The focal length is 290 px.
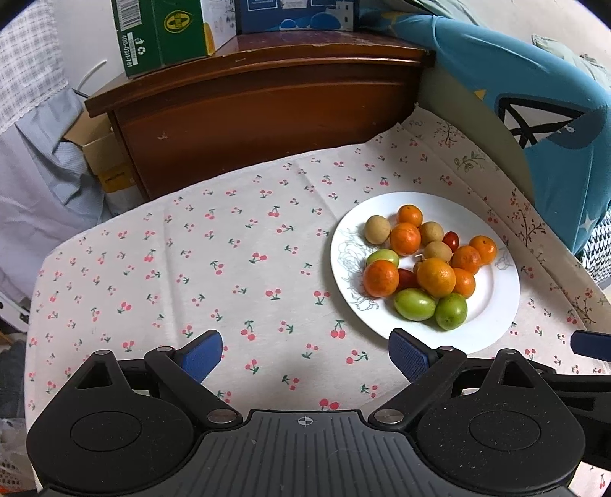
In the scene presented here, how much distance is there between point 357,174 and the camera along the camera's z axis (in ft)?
1.196

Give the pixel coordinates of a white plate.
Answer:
(496, 306)

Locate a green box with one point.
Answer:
(164,34)

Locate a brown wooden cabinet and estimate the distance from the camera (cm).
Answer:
(267,114), 35.2 cm

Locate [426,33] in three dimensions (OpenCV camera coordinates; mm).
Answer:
(174, -334, 285)

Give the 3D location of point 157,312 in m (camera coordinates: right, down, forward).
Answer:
(-0.144, 0.047, 0.246)

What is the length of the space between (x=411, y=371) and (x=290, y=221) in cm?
23.2

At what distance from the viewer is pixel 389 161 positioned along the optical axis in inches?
15.08

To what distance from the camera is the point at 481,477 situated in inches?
1.40

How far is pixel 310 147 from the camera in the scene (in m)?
0.412

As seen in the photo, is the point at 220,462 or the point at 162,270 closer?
the point at 220,462

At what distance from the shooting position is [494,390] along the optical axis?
6.2 centimetres

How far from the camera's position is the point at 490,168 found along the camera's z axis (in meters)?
0.269

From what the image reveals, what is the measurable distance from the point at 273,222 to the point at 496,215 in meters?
0.261

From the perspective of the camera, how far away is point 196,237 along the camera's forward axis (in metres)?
0.301

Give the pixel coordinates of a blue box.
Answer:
(298,15)

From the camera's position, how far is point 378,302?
9.42 inches

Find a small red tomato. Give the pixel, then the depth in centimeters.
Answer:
[451,240], 26.7 centimeters

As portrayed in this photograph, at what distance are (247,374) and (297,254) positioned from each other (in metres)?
0.128

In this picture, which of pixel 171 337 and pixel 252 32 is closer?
pixel 171 337

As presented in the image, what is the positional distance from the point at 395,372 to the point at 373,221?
14.5cm

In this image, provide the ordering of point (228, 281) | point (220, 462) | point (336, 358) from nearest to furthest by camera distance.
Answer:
point (220, 462) → point (336, 358) → point (228, 281)
